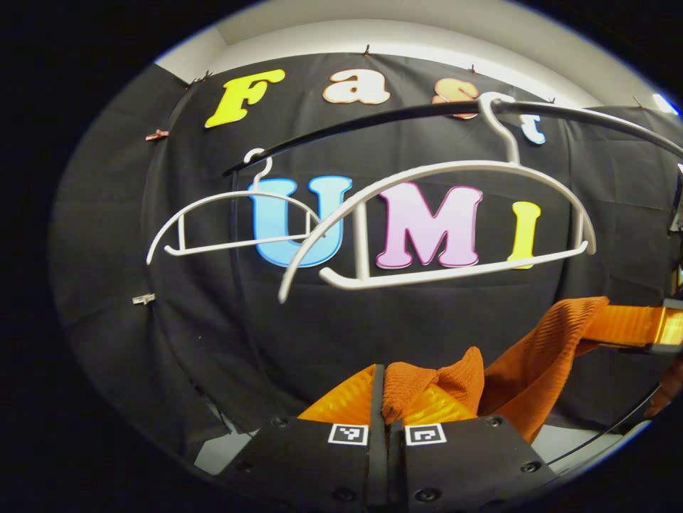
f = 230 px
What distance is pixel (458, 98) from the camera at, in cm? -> 60.1
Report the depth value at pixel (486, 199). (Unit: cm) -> 64.9
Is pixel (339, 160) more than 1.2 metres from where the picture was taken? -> no
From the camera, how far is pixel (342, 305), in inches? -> 27.7
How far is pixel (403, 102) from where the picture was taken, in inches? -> 24.6
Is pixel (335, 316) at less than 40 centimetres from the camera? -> no
